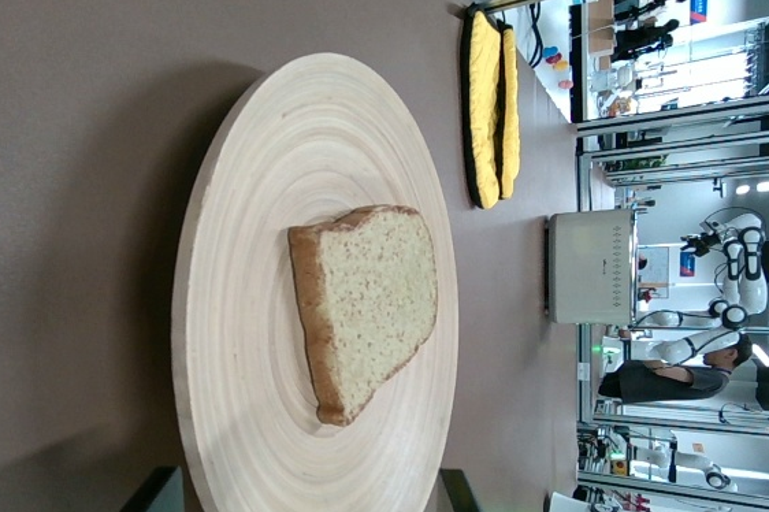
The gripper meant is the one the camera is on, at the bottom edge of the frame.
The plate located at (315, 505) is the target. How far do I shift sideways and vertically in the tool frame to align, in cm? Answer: 0.5 centimetres left, 5.8 centimetres down
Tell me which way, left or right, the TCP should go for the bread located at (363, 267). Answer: Right
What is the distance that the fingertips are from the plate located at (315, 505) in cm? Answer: 13.5 centimetres
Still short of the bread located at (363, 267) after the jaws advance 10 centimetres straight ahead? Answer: Yes
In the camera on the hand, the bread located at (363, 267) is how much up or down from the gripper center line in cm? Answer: 7.2 centimetres up
